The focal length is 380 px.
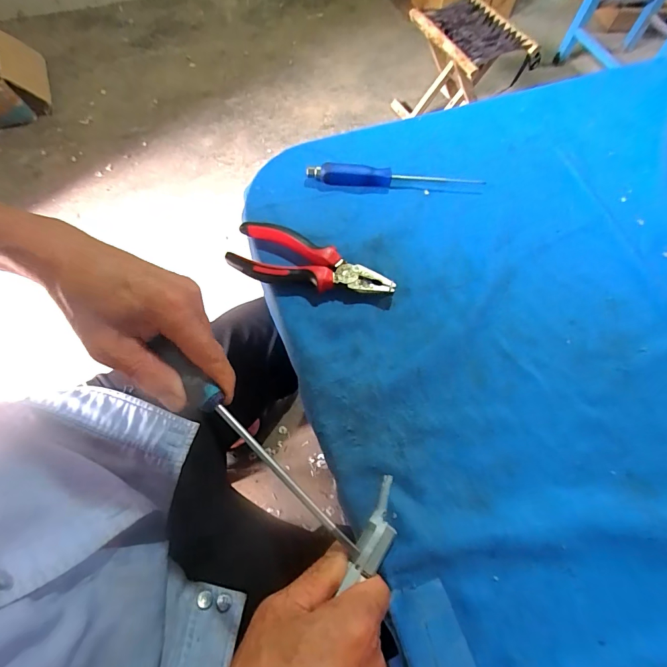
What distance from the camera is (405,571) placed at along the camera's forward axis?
26.5 centimetres

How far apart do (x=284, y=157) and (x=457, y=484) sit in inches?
14.62

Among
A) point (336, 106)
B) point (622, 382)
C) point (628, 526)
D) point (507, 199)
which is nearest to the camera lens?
point (628, 526)

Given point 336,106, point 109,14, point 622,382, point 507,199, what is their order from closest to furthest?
1. point 622,382
2. point 507,199
3. point 336,106
4. point 109,14

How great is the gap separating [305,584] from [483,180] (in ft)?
1.35

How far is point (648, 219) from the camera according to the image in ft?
1.32

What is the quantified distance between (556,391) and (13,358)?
4.923ft

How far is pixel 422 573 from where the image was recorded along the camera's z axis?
26.5cm

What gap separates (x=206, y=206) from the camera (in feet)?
4.27

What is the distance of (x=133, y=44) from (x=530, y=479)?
2.10 meters

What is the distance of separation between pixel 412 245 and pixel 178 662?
0.44m

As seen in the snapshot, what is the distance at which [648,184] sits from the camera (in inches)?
16.69

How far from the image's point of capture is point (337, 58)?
4.908ft

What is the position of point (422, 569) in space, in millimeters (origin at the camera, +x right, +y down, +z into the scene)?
(62, 166, 266)

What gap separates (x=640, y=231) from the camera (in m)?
0.40

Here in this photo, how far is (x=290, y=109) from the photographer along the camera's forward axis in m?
1.39

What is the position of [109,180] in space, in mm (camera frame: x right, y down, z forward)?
(-749, -514, 1260)

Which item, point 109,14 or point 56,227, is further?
point 109,14

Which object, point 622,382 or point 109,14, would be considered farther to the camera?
point 109,14

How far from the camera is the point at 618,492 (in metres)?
0.29

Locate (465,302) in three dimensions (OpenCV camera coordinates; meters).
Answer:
(0.125, -0.029, 0.356)

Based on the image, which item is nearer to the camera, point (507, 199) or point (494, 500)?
point (494, 500)

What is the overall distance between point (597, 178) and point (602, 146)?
5.0 cm
